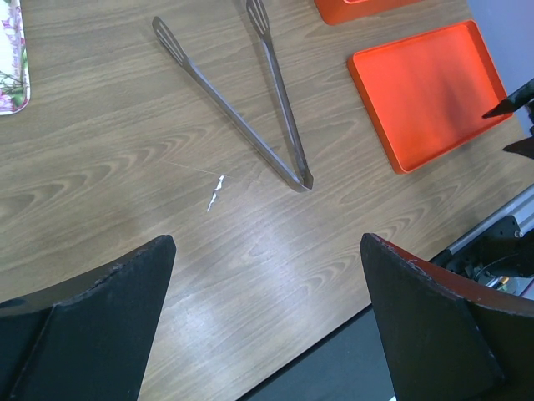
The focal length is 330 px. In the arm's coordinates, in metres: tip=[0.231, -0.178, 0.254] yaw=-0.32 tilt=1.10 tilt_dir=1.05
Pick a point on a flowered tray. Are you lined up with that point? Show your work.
Flowered tray: pixel (13, 60)
Going straight down, the gripper lands at: (193, 254)
Offset right in the picture: about -0.189 m
Offset up in the picture: about 0.196 m
Picture right, in the arm's axes = (cos(yaw), sin(yaw)) = (cos(-0.32), sin(-0.32)) = (0.949, -0.315)
Picture up, in the arm's axes = (-sin(yaw), cos(yaw)) = (0.315, 0.949)
Move = offset right * picture right + offset up * picture up = -0.189 * (0.949, -0.315) + 0.196 * (0.315, 0.949) = (-0.118, 0.246) m
Target = tip + move = (0.231, -0.178) + (-0.118, 0.246) = (0.113, 0.068) m
Length of the move = sqrt((-0.118)^2 + 0.246^2) = 0.273 m
Lined up (within 0.02 m)? 0.273 >= 0.02, so no
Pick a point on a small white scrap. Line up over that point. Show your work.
Small white scrap: pixel (221, 179)
Going straight down, the gripper lands at: (193, 254)
Offset right in the picture: about 0.030 m
Offset up in the picture: about 0.091 m
Picture right, in the arm's axes = (cos(yaw), sin(yaw)) = (cos(-0.32), sin(-0.32)) = (0.949, -0.315)
Picture up, in the arm's axes = (-sin(yaw), cos(yaw)) = (0.315, 0.949)
Move = offset right * picture right + offset up * picture up = 0.030 * (0.949, -0.315) + 0.091 * (0.315, 0.949) = (0.057, 0.077) m
Target = tip + move = (0.231, -0.178) + (0.057, 0.077) = (0.288, -0.101) m
Length of the move = sqrt(0.057^2 + 0.077^2) = 0.096 m
Lined up before the move (within 0.02 m)? 0.096 >= 0.02, so no
